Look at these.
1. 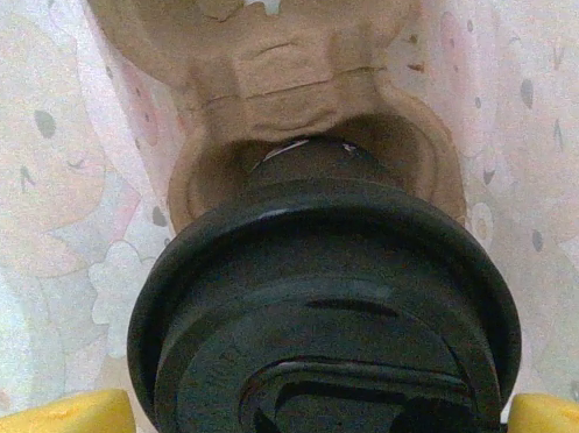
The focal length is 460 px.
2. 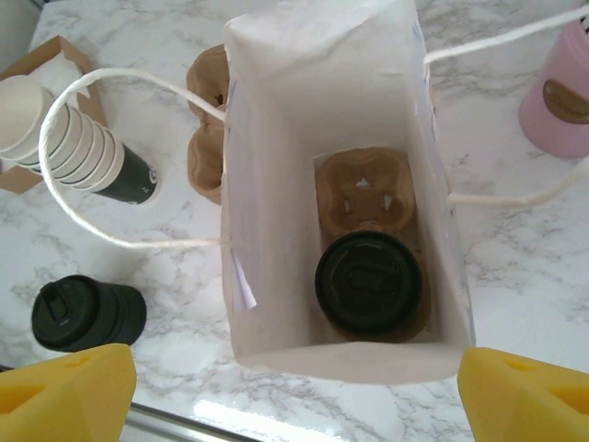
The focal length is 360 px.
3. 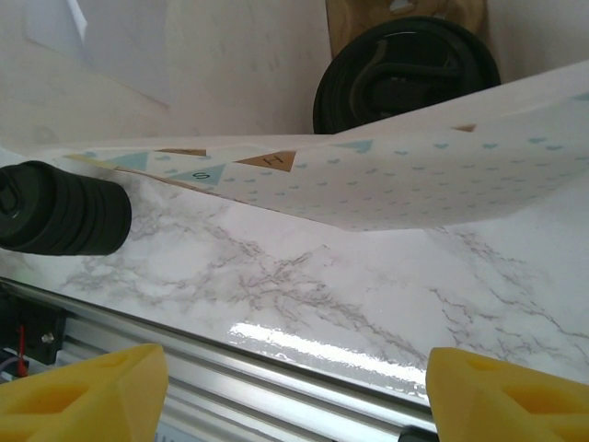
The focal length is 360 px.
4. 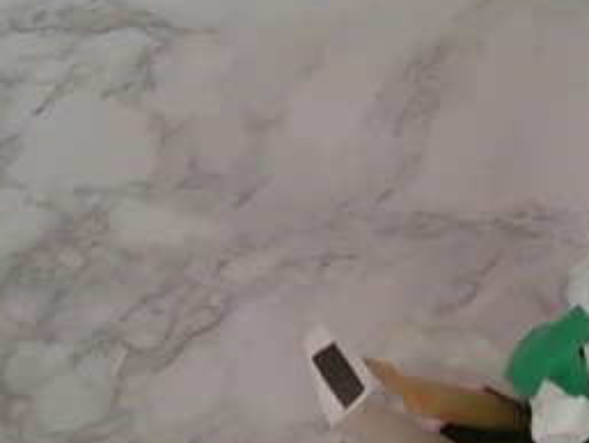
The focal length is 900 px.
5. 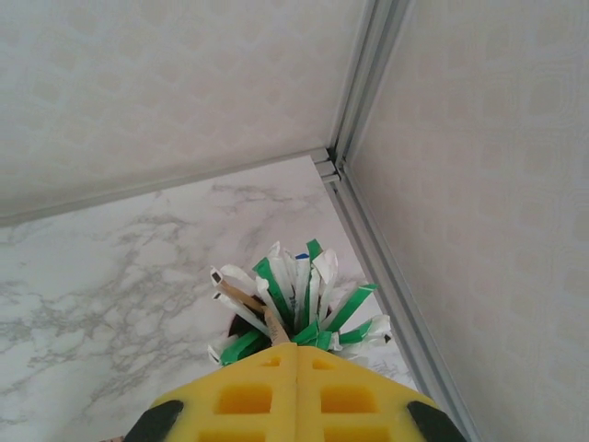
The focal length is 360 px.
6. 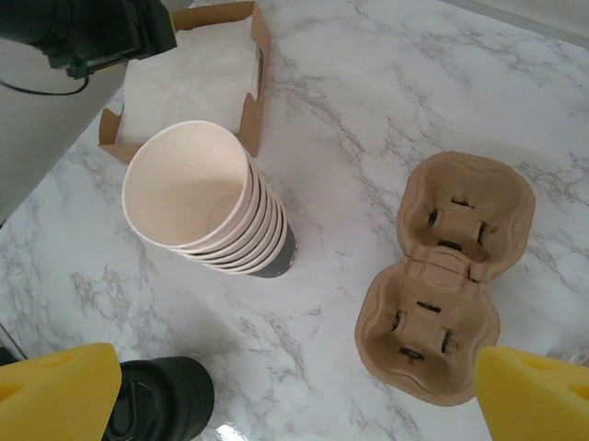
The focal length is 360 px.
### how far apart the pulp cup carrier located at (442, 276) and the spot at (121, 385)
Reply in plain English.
Around 29.0 centimeters, point to point.

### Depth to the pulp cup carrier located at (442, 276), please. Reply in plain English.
It's roughly 30.6 centimeters from the lens.

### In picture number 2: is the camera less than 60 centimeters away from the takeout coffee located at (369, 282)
yes

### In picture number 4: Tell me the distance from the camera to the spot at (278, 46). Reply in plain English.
About 37.6 centimeters from the camera.

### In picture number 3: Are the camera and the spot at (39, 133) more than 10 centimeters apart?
no

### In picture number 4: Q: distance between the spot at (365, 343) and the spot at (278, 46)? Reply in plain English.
Just about 12.6 centimeters.

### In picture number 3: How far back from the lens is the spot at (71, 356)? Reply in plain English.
It's 44.3 centimeters away.

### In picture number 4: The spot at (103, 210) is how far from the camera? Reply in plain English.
36.7 centimeters, roughly.

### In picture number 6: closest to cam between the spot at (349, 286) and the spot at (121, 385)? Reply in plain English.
The closer one is the spot at (121, 385).

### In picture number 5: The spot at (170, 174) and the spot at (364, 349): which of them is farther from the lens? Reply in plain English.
The farther one is the spot at (170, 174).

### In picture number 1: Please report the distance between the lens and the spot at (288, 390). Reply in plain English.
8.3 centimeters, roughly.

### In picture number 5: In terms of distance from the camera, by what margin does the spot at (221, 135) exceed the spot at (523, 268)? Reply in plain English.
Close to 18.8 centimeters.

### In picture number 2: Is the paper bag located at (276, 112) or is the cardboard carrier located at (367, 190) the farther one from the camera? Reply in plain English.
The farther one is the cardboard carrier.

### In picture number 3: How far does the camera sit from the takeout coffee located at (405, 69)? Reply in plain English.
About 16.3 centimeters.

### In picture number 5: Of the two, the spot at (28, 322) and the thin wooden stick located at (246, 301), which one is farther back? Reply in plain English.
That's the spot at (28, 322).

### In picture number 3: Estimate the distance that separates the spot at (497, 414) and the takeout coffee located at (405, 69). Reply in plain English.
Somewhere around 14.5 centimeters.

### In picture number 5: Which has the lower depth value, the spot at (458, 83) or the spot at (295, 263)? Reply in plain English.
The spot at (295, 263) is closer to the camera.

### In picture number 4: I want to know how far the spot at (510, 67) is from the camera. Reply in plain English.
About 36.5 centimeters from the camera.

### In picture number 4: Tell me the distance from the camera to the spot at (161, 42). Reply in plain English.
That's 38.1 centimeters.

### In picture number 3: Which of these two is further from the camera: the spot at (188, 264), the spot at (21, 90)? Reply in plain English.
The spot at (188, 264), by depth.

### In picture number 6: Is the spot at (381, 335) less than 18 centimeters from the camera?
no

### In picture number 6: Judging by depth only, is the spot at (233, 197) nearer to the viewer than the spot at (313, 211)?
yes

